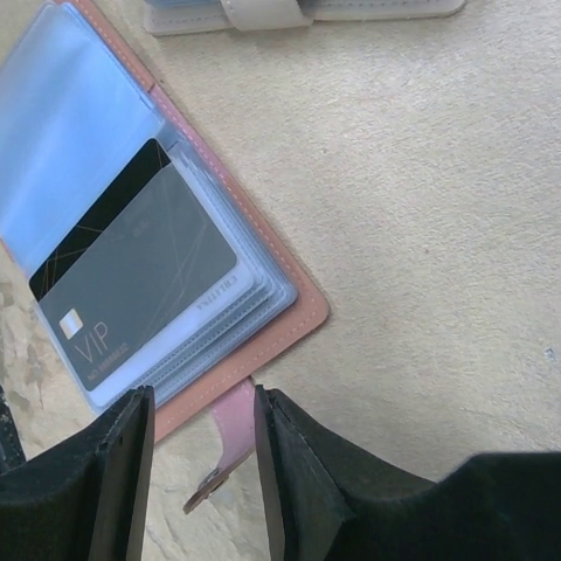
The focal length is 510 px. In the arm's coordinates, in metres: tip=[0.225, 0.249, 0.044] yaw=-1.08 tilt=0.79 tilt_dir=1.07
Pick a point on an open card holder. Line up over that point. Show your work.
Open card holder: at (305, 306)
Going straight down, the gripper lands at: (251, 381)
Gap right in the picture ≈ 0.019 m
Gap up in the picture ≈ 0.027 m
Picture right, in the arm's axes = (cos(yaw), sin(yaw)) = (cos(-1.08), sin(-1.08)) = (0.471, -0.882)
Picture up, in the arm's axes = (-sin(yaw), cos(yaw)) = (0.882, 0.471)
Move = gap right × picture right + gap up × picture up = 0.019 × (0.471, -0.882) + 0.027 × (0.882, 0.471) = (0.033, -0.004) m
Target = tip + move = (0.225, 0.249) + (0.033, -0.004) = (0.258, 0.245) m
Distance to move = √(0.033² + (-0.004)²) = 0.033 m
Lined up before the move (within 0.02 m)? 0.033 ≥ 0.02, so no
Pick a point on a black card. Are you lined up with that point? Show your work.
Black card: at (133, 281)
Going straight down, the gripper lands at: (251, 381)
Gap right in the picture ≈ -0.041 m
Gap up in the picture ≈ 0.034 m
Picture right, in the arm's axes = (cos(yaw), sin(yaw)) = (cos(-1.08), sin(-1.08)) = (0.471, -0.882)
Picture up, in the arm's axes = (-sin(yaw), cos(yaw)) = (0.882, 0.471)
Move = gap right × picture right + gap up × picture up = -0.041 × (0.471, -0.882) + 0.034 × (0.882, 0.471) = (0.011, 0.052) m
Target = tip + move = (0.225, 0.249) + (0.011, 0.052) = (0.236, 0.301) m
Distance to move = √(0.011² + 0.052²) = 0.053 m
Lined up (within 0.02 m)? 0.053 ≥ 0.02, so no
